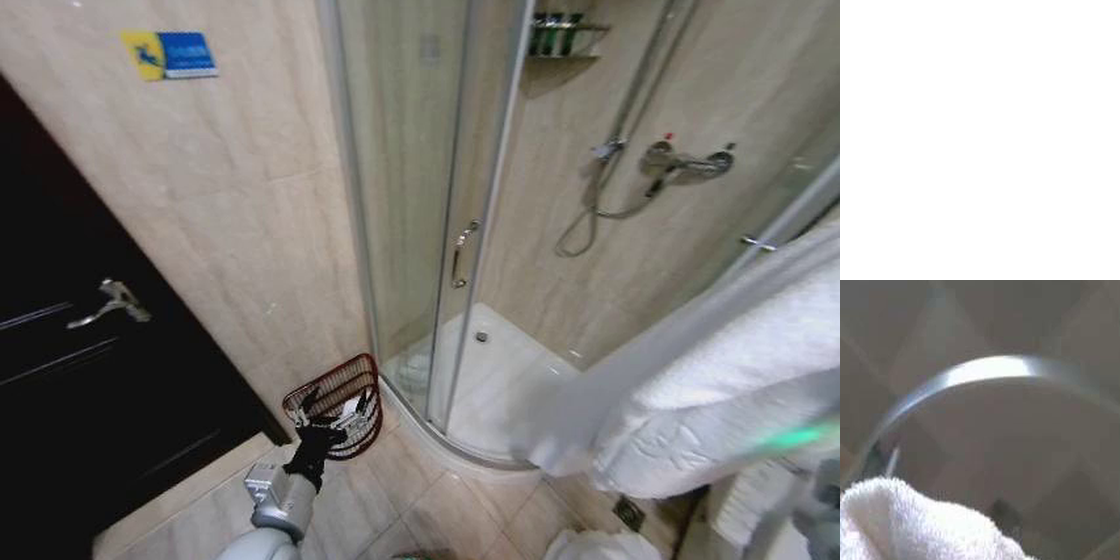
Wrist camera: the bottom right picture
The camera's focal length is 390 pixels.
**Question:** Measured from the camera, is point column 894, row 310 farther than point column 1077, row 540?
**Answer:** nope

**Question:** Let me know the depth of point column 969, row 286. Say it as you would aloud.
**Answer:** four feet

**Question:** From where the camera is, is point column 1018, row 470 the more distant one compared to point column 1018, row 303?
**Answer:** yep

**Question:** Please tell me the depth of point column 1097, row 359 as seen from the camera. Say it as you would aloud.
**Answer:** four feet

